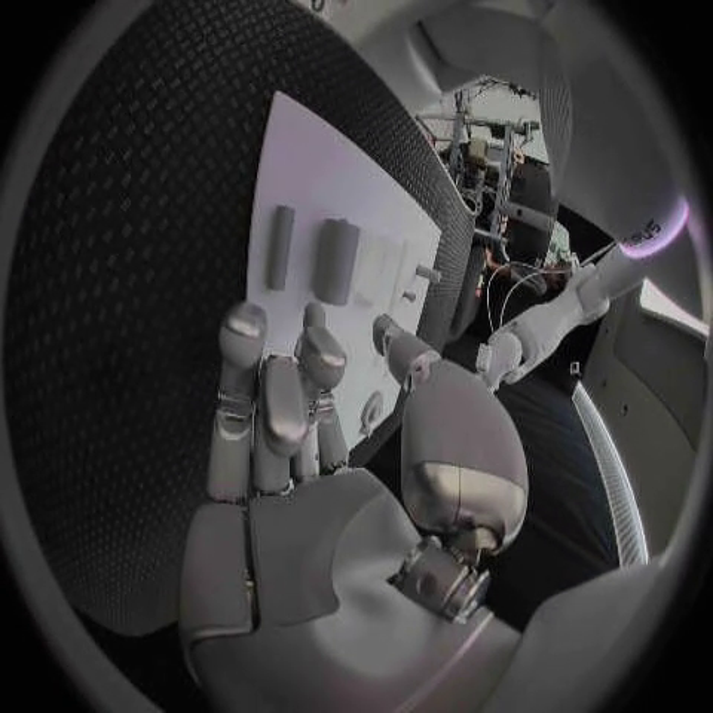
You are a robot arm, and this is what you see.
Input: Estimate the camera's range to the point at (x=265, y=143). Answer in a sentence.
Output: The depth of the point at (x=265, y=143) is 102 mm.
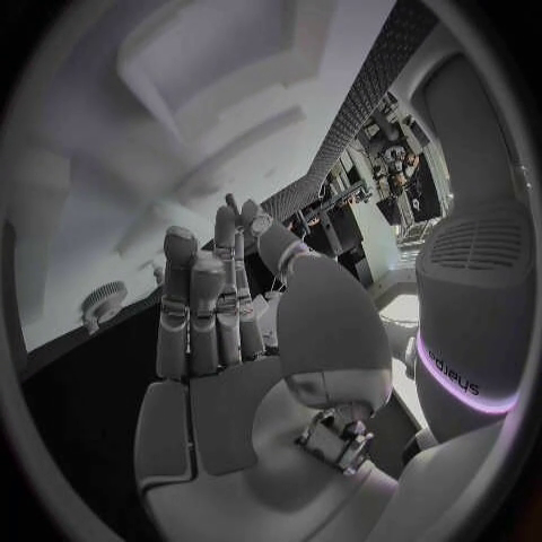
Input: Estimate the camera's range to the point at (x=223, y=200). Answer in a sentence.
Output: The depth of the point at (x=223, y=200) is 149 mm.
